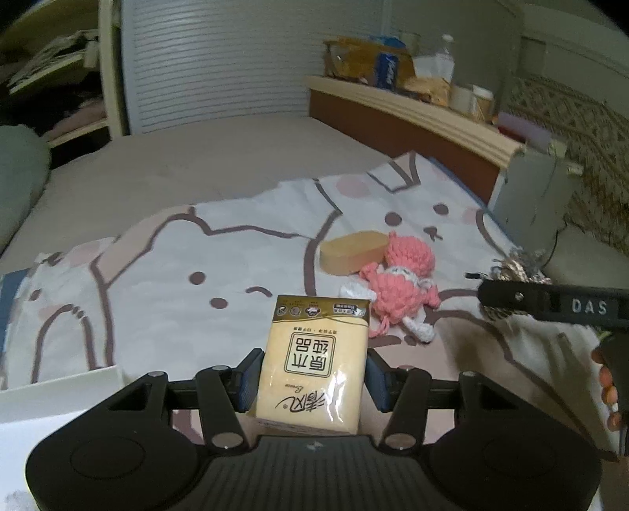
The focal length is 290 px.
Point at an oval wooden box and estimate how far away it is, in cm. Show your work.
Position in the image: (352, 252)
Endpoints: (319, 262), (388, 244)
Apparent size = √((388 - 319)² + (262 - 244)²) = 71 px
Physical size ≈ 8.3 cm
Distance = focal length × physical size / apparent size = 290 × 8.3 / 71 = 33.9 cm
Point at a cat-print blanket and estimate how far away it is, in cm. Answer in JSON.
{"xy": [177, 267], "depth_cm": 32.0}
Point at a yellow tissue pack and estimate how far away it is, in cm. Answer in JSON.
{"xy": [315, 350], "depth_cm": 13.7}
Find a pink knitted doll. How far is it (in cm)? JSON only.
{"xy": [401, 283], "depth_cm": 26.3}
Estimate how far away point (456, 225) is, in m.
0.38
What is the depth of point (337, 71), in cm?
71.0
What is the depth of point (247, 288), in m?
0.31
